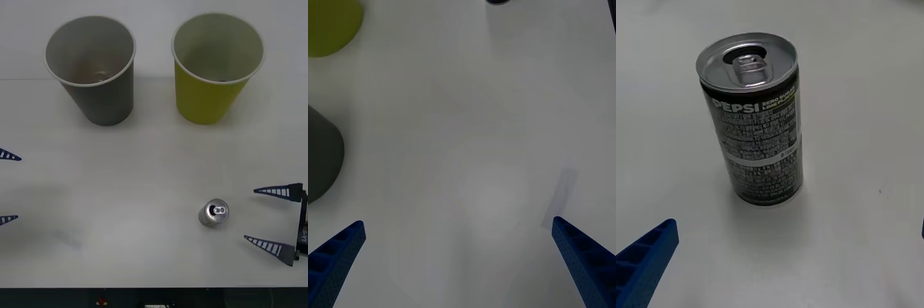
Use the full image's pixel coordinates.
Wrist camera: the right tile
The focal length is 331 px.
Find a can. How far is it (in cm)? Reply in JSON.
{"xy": [755, 117], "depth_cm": 16.3}
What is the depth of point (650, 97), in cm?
29.9
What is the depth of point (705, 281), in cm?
18.2
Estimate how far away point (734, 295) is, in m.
0.177
